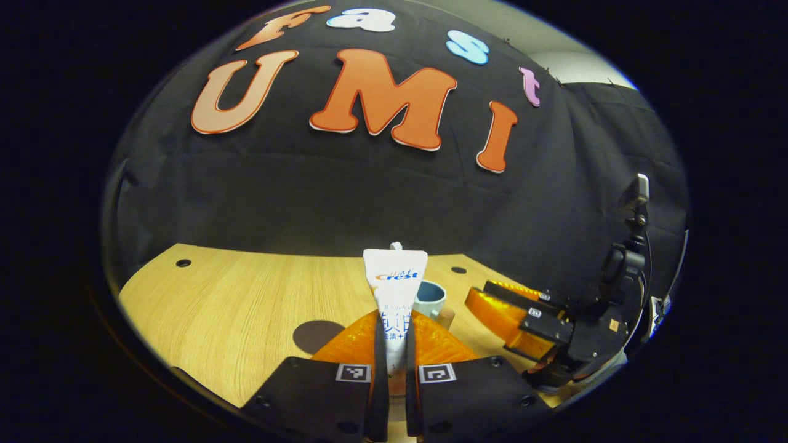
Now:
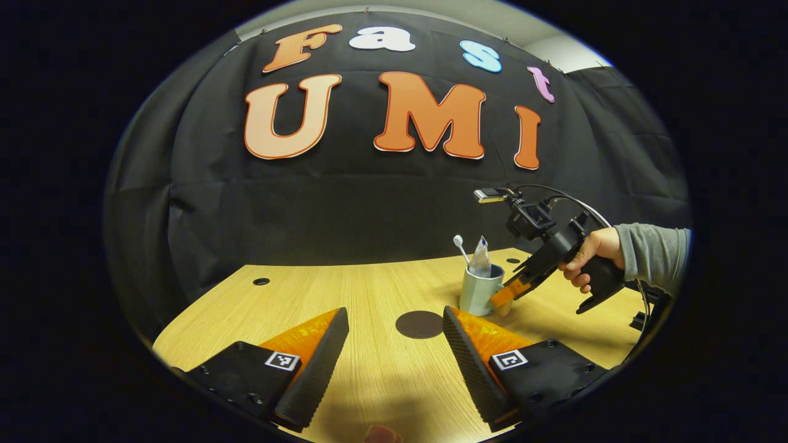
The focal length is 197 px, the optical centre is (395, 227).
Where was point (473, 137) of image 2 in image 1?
[430, 126]
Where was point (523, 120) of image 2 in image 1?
[496, 117]
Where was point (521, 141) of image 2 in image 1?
[489, 139]
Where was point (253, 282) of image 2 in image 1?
[177, 263]
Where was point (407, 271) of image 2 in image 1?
[330, 269]
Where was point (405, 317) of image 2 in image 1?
[307, 325]
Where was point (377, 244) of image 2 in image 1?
[300, 236]
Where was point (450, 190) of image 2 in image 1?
[393, 183]
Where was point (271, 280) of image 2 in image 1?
[192, 263]
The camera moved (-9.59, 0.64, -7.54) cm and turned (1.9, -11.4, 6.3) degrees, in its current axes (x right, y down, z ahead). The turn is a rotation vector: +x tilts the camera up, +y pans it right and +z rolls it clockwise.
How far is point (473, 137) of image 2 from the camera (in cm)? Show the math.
In image 1: (430, 126)
Lens distortion: too large to triangulate
Depth ≈ 55.5 cm
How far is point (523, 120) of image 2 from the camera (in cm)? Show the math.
In image 1: (496, 117)
Lens distortion: too large to triangulate
Depth ≈ 55.6 cm
